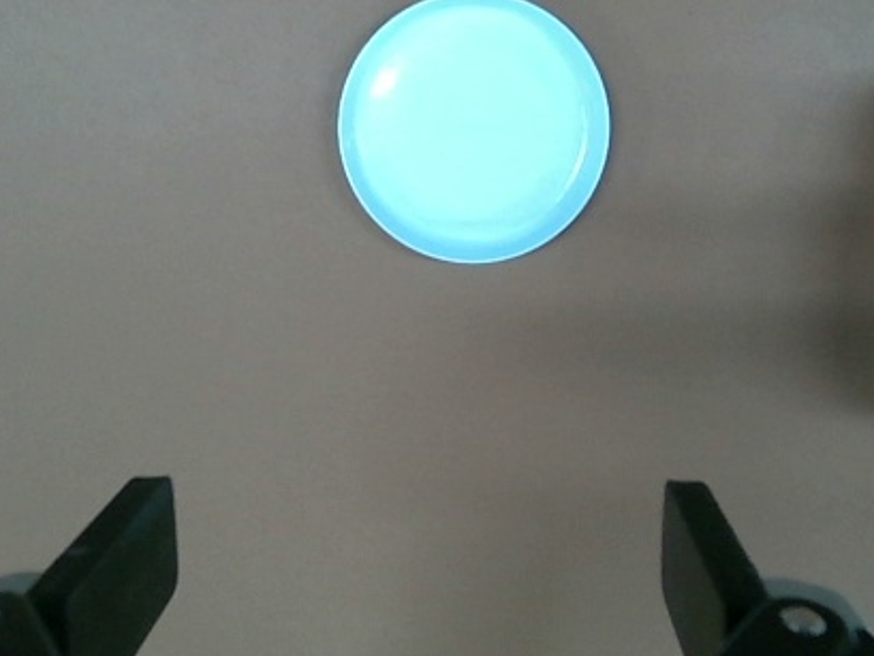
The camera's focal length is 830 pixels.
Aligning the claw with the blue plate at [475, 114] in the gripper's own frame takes 0.013 metres right and 0.095 metres up.
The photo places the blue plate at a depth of 0.580 metres.
